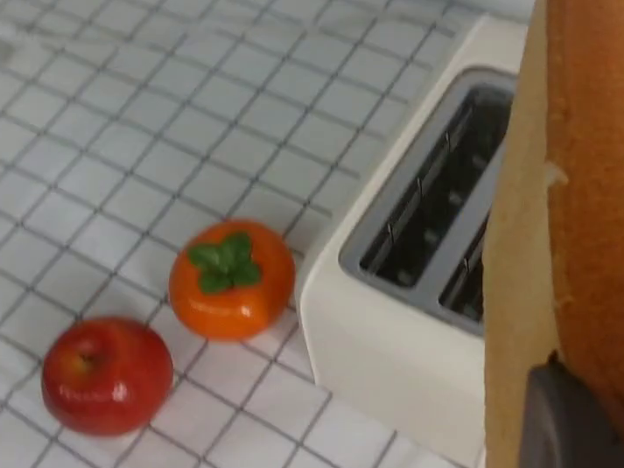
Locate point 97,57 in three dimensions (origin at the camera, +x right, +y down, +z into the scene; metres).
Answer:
(-0.191, -0.157, 0.703)

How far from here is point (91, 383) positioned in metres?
0.465

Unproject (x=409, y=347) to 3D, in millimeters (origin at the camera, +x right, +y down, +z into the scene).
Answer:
(45, 53, 367)

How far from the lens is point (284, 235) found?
1.886ft

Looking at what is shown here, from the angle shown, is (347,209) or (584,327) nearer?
(584,327)

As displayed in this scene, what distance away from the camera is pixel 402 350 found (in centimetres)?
37.0

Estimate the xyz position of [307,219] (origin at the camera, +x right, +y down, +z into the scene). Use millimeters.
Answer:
(-3, -11, 580)

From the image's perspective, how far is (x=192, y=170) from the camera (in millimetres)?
622

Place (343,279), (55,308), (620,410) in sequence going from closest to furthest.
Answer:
(620,410), (343,279), (55,308)

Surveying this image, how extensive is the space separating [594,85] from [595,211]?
0.022 meters

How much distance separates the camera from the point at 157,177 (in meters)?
0.624

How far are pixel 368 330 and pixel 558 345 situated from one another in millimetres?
281

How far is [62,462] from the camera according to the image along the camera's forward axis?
0.521 metres

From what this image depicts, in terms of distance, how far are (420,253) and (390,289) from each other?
0.092 ft

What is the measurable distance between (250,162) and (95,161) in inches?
5.18

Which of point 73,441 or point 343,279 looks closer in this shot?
point 343,279

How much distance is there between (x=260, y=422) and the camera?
509mm

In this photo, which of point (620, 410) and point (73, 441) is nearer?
point (620, 410)

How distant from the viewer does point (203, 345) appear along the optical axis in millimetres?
542

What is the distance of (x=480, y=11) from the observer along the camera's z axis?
652 millimetres

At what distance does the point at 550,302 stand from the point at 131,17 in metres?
0.683

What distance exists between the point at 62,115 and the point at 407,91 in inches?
11.53

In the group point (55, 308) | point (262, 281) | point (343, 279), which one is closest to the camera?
point (343, 279)
